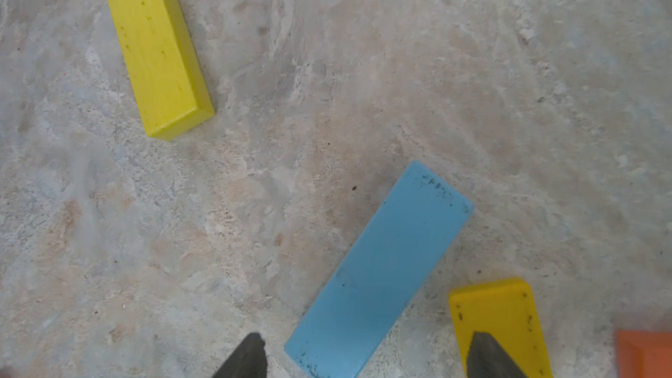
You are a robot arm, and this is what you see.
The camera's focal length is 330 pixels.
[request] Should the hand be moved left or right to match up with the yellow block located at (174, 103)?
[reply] left
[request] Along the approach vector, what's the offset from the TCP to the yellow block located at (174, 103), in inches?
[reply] 3.2 in
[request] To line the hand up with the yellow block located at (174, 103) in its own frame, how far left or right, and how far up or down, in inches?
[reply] 3.5 in left, then 1.6 in up
